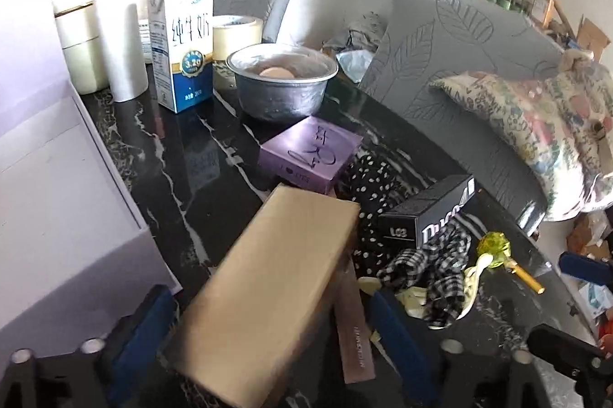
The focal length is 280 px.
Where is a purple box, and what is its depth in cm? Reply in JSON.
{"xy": [311, 154], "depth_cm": 18.0}
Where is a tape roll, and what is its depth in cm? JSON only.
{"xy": [236, 34], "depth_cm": 32.2}
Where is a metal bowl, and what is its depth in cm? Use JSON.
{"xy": [282, 85], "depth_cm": 19.9}
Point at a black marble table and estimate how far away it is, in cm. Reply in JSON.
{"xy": [189, 194], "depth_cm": 18.9}
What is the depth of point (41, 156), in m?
0.201
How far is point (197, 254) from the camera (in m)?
0.161
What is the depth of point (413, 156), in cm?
24.0
